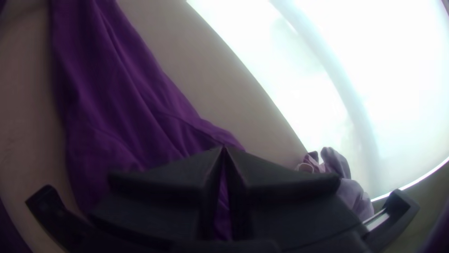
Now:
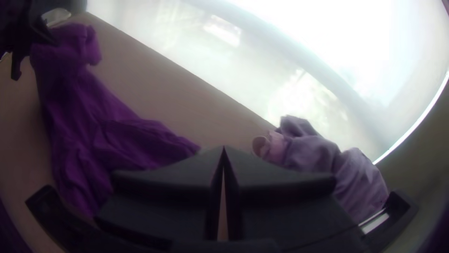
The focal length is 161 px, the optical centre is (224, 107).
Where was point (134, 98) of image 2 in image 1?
[178, 74]
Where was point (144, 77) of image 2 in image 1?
[192, 50]
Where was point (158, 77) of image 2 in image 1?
[208, 55]
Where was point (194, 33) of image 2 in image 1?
[252, 18]
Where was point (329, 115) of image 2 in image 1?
[347, 148]
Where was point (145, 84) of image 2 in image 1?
[193, 60]
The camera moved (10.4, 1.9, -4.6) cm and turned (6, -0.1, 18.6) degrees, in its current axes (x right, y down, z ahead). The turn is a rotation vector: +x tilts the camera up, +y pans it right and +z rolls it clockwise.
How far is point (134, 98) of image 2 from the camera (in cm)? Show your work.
Match in image 1: (178, 74)
Lens distortion: too large to triangulate
Depth by eye ≈ 29.5 cm
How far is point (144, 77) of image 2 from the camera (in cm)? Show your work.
Match in image 1: (192, 50)
Lens distortion: too large to triangulate
Depth by eye ≈ 34.6 cm
